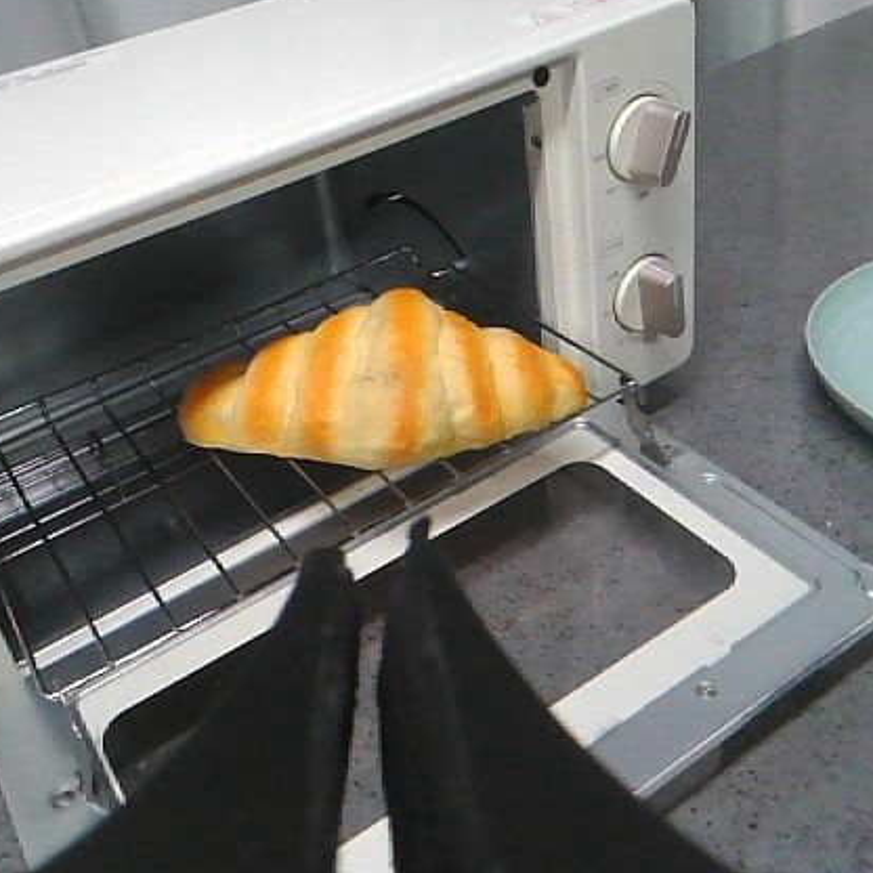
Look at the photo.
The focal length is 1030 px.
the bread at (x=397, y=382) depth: 14.6 in
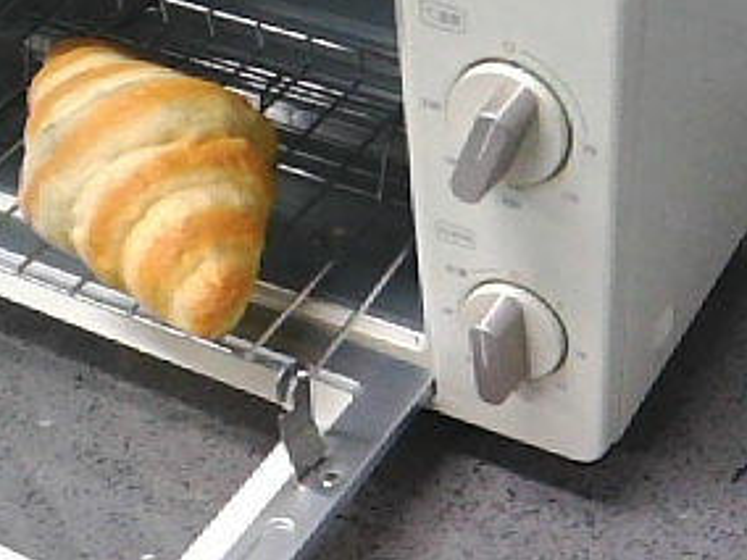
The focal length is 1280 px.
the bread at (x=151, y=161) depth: 15.6 in
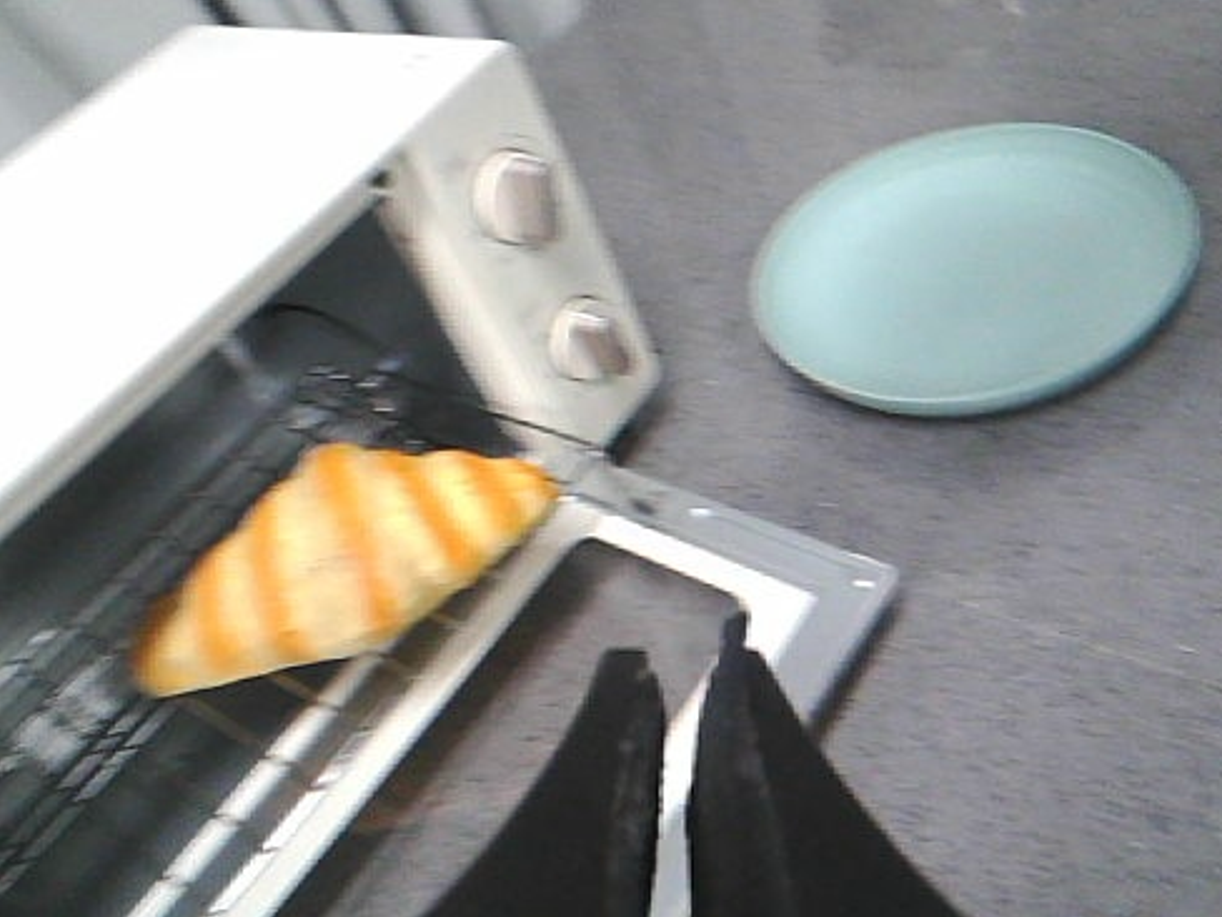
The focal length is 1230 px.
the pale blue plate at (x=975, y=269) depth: 23.2 in
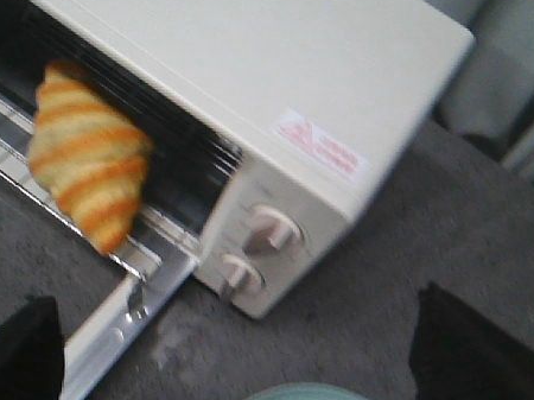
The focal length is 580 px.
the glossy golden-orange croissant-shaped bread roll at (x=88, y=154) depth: 14.5 in
